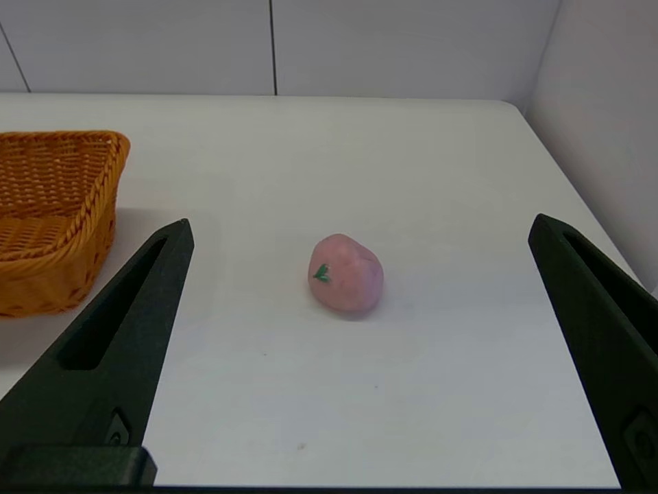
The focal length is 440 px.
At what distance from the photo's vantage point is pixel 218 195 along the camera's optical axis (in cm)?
45.3

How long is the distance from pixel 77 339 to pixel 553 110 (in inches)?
25.34

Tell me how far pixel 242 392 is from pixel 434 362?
0.128 meters

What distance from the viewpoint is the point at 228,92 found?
66.6cm

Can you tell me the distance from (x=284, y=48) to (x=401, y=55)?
165mm

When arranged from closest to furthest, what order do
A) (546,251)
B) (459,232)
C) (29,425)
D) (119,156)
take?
1. (29,425)
2. (546,251)
3. (119,156)
4. (459,232)

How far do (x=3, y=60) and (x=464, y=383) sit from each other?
76.5 cm

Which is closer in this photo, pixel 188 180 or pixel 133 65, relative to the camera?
pixel 188 180

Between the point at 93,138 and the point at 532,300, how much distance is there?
0.389 m

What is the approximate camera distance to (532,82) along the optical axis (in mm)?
646

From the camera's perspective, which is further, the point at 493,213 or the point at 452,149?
the point at 452,149

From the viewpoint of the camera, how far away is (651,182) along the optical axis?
40.6 cm

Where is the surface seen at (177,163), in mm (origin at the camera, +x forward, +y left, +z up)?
(504, 174, 95)

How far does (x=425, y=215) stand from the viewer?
43.1cm

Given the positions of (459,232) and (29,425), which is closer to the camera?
(29,425)

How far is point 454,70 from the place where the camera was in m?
0.636

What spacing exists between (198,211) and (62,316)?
0.510ft

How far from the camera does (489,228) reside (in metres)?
0.415

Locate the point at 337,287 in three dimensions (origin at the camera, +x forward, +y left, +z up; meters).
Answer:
(0.312, -0.006, -0.029)

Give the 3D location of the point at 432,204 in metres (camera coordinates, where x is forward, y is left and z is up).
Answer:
(0.446, -0.103, 0.043)

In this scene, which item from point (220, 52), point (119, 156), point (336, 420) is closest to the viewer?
point (336, 420)

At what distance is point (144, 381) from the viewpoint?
0.290ft

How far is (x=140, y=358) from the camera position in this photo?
0.087 metres
